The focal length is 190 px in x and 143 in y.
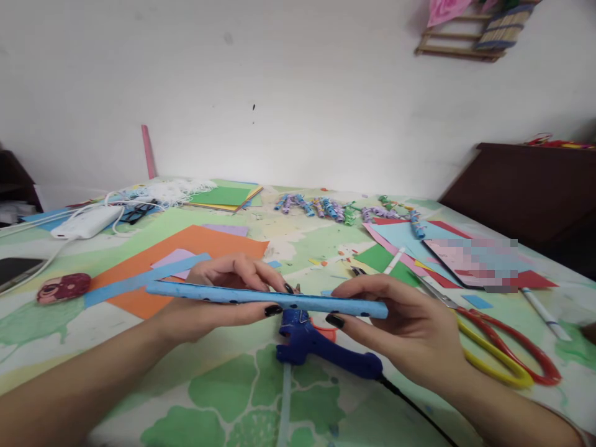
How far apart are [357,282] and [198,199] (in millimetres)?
575

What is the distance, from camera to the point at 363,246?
47.6cm

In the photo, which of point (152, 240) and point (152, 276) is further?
point (152, 240)

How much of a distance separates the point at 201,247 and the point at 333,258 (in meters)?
0.27

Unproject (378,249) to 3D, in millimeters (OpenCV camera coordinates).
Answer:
(176, 77, 475)

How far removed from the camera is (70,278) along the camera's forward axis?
0.749 feet

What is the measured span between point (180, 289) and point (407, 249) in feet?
1.58

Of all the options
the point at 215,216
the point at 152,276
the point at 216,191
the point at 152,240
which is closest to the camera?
the point at 152,276

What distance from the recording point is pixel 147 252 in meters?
0.33

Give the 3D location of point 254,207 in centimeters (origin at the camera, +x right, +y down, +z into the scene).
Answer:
(-14.1, -6.8, 60.4)

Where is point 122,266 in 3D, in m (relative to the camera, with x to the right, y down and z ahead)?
(-0.304, 0.099, 0.290)

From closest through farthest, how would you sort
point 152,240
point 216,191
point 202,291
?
1. point 202,291
2. point 152,240
3. point 216,191

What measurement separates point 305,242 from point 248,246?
131mm

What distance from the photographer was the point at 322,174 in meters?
0.85

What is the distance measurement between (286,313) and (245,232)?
0.26 meters

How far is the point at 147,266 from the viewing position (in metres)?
0.30

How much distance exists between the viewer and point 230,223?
1.588ft

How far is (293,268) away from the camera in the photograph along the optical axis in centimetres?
36.5

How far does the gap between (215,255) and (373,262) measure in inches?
12.38

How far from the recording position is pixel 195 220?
1.537ft

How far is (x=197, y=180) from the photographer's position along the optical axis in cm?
65.7

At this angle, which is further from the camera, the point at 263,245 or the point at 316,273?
the point at 263,245
